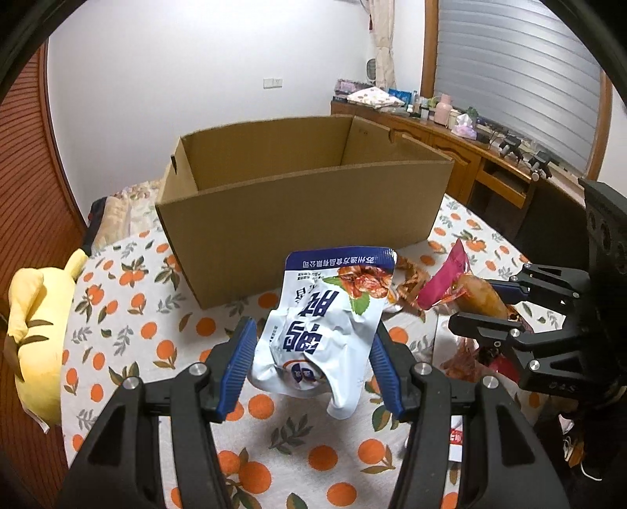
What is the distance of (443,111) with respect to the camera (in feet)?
4.124

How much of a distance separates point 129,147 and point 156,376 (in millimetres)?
2001

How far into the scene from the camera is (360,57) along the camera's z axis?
1707mm

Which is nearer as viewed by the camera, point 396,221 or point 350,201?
point 350,201

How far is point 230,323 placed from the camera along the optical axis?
0.693 ft

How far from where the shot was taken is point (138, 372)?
16.2cm

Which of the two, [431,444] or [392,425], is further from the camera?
[392,425]

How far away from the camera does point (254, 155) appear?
0.358 meters

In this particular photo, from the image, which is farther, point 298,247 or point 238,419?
point 298,247

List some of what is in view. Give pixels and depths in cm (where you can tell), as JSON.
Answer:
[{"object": "yellow plush toy", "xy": [35, 336]}, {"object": "orange-patterned tablecloth", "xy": [156, 345], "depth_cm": 18.5}, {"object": "open cardboard box", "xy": [306, 204], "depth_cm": 18.6}]

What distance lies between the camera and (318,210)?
19.6cm

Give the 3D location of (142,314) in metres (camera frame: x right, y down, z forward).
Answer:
(-0.183, 0.058, 0.209)

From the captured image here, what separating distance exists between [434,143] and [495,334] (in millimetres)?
1504

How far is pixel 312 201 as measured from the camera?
0.187 metres

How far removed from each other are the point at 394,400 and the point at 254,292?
18.8 cm

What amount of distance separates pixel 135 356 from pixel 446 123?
6.194ft

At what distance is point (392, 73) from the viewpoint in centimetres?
153.6

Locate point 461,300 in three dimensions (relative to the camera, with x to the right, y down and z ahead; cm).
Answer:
(10.0, 2.7, 13.7)
